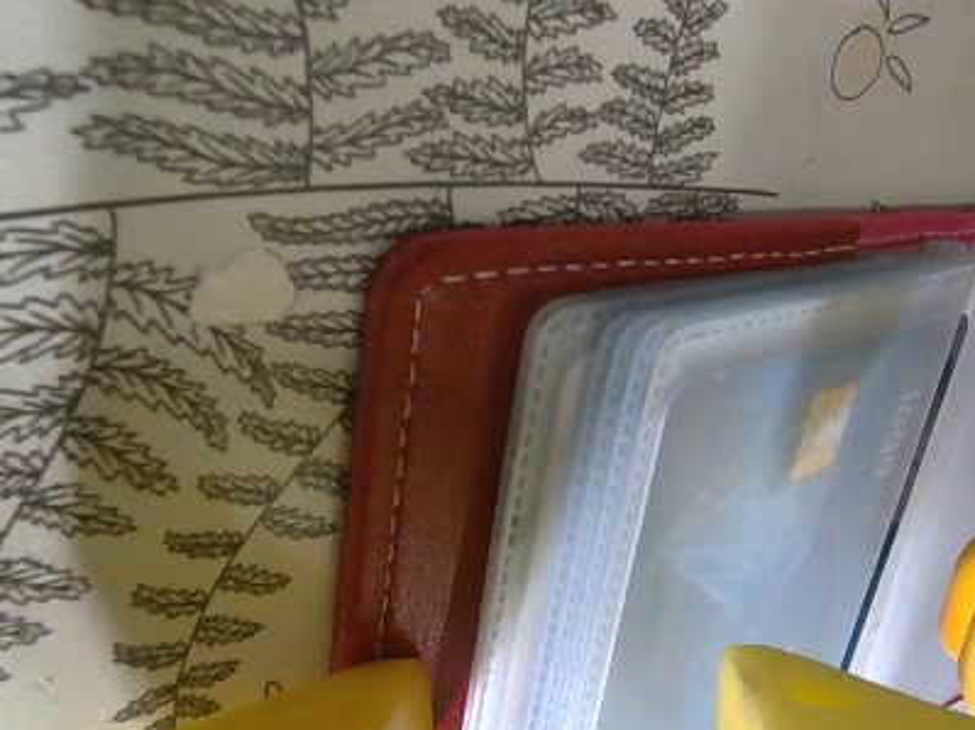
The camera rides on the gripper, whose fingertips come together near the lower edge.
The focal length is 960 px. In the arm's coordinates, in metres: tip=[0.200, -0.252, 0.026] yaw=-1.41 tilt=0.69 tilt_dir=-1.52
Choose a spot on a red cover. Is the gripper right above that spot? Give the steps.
Red cover: at (458, 299)
Spot straight below the gripper: (566, 691)
Error right in the picture ≈ -0.004 m
Error up in the picture ≈ 0.042 m
Picture right, in the arm's axes = (cos(yaw), sin(yaw)) = (cos(-1.41), sin(-1.41)) = (0.160, -0.987)
Picture up, in the arm's axes = (-sin(yaw), cos(yaw)) = (0.987, 0.160)
Move = error right × picture right + error up × picture up = -0.004 × (0.160, -0.987) + 0.042 × (0.987, 0.160) = (0.041, 0.011) m
New position = tip + move = (0.200, -0.252) + (0.041, 0.011) = (0.241, -0.241) m
Distance to move = √(0.041² + 0.011²) = 0.042 m
Lined up (within 0.02 m)? 0.042 ≥ 0.02, so no
